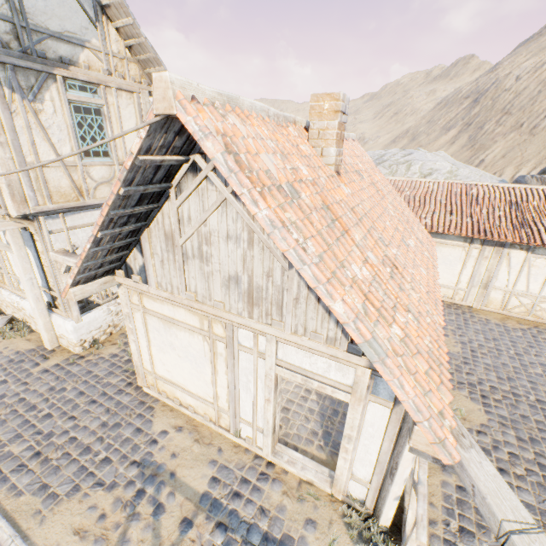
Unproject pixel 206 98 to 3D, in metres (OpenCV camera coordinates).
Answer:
(-0.68, -1.80, 2.81)

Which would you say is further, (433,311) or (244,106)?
(433,311)

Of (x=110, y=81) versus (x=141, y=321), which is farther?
(x=110, y=81)

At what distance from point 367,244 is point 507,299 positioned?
10.0 meters

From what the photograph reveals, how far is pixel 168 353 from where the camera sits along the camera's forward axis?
5.74 metres

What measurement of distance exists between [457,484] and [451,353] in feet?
13.8

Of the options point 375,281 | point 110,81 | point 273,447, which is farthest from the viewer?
point 110,81

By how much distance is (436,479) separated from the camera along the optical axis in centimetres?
509

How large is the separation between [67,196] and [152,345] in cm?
437

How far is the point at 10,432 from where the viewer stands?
5637 mm

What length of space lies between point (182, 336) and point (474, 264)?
11.0m

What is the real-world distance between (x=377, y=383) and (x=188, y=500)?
385cm

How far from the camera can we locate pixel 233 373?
491cm

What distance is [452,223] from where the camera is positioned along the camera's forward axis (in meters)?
10.0

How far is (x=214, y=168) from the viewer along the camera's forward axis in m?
3.53

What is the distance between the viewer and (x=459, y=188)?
11906mm

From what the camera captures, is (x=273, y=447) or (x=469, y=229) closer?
(x=273, y=447)

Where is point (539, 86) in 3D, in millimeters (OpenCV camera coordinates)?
(40009, -27974, 40969)

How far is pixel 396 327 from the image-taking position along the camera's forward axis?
3062mm

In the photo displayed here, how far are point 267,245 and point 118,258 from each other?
3077 millimetres

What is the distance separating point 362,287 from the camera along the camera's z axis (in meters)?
3.03

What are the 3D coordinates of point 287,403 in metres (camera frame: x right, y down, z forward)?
(0.36, 3.12, 6.50)

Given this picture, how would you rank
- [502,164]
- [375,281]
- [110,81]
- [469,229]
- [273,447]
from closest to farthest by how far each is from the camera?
[375,281], [273,447], [110,81], [469,229], [502,164]
